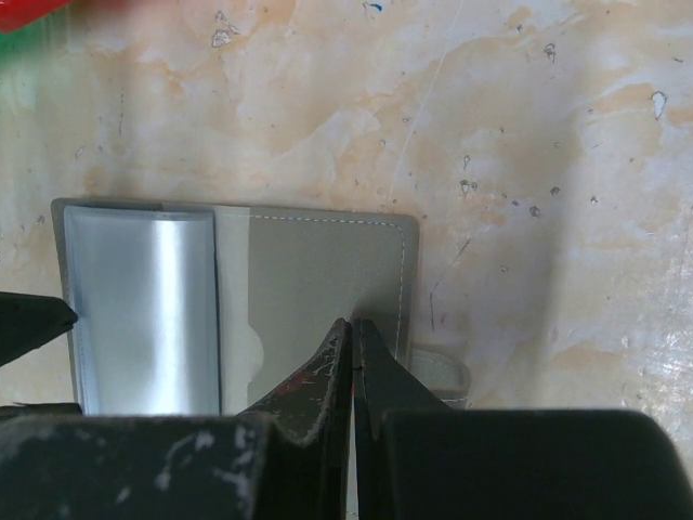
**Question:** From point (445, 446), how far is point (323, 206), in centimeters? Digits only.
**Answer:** 13.0

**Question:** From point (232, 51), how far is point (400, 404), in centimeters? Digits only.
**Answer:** 13.8

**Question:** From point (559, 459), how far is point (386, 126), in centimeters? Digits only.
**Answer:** 12.6

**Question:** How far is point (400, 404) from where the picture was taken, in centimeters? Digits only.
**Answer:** 8.1

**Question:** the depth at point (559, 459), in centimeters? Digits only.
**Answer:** 3.1

